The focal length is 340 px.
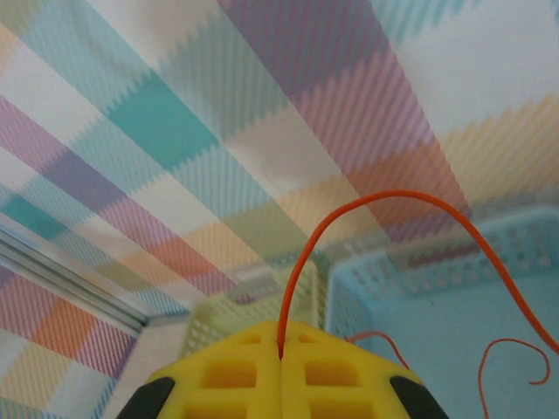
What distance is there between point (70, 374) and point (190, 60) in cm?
64.4

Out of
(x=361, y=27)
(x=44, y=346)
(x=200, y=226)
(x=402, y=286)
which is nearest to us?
(x=361, y=27)

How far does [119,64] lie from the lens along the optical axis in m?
0.30

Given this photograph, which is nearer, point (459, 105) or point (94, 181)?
point (459, 105)

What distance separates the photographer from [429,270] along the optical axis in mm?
341

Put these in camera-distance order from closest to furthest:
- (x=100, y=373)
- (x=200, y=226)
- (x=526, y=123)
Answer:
1. (x=526, y=123)
2. (x=200, y=226)
3. (x=100, y=373)

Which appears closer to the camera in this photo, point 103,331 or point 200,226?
point 200,226

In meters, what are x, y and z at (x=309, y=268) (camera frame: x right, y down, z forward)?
(0.040, 0.067, 0.398)

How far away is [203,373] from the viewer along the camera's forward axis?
0.219 feet

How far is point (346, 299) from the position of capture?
0.36m

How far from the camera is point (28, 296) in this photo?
0.62 meters

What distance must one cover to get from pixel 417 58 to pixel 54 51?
0.30m

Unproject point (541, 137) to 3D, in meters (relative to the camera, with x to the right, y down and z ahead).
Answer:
(0.206, -0.057, 0.262)

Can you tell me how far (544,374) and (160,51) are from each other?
15.88 inches

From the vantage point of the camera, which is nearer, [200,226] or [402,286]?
[402,286]

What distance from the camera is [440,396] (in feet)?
1.00

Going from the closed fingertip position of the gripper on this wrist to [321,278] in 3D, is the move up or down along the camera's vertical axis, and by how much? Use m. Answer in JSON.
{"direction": "down", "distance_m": 0.043}

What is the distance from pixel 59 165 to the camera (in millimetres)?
422

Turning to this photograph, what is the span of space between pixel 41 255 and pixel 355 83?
25.18 inches

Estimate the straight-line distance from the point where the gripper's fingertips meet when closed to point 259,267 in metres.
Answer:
0.40

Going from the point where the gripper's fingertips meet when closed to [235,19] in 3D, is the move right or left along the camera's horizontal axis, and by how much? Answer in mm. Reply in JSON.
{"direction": "left", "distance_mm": 31}

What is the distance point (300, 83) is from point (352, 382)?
24.5 cm

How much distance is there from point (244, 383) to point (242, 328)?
1.508 ft

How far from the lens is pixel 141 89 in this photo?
311 millimetres

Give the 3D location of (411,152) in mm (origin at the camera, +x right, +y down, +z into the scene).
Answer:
(119, -51, 298)

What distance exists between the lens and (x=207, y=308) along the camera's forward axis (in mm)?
484

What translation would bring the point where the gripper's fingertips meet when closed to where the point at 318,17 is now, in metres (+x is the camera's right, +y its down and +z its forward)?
(0.028, -0.168, 0.142)
